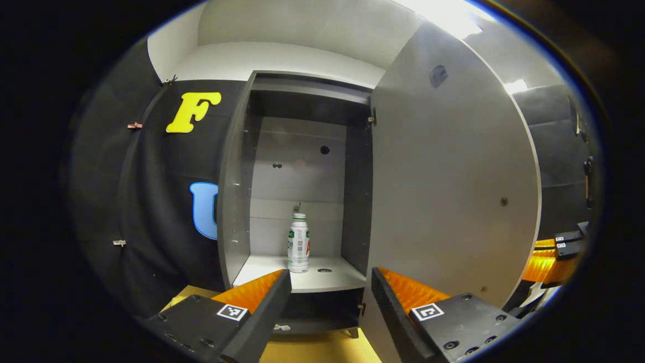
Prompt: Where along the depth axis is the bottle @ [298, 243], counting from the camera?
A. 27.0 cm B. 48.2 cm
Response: B

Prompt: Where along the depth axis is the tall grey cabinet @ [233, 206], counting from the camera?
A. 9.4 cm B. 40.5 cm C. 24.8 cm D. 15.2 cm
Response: B

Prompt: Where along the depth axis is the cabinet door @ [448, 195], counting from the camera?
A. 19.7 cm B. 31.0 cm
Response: A

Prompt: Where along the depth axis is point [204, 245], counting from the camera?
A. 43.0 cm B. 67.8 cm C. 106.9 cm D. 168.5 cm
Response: B

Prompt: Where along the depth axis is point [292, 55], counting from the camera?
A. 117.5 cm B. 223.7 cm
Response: A

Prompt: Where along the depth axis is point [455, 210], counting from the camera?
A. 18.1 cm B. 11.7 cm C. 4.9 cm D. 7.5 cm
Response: A

